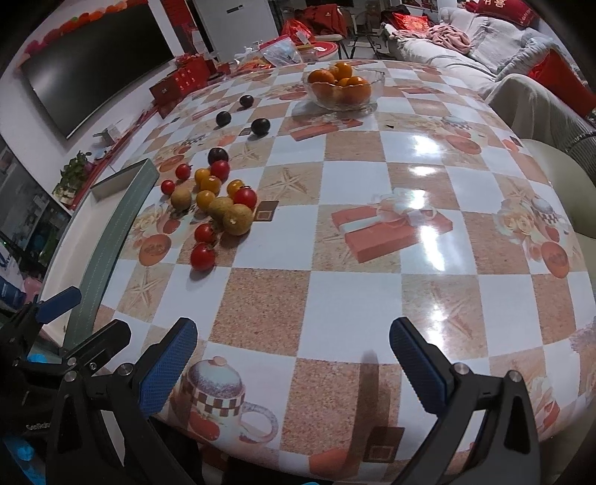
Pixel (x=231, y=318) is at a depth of 16.0 cm.
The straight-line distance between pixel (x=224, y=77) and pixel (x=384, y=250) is 110.7 cm.
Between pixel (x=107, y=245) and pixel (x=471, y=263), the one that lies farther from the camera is pixel (x=107, y=245).
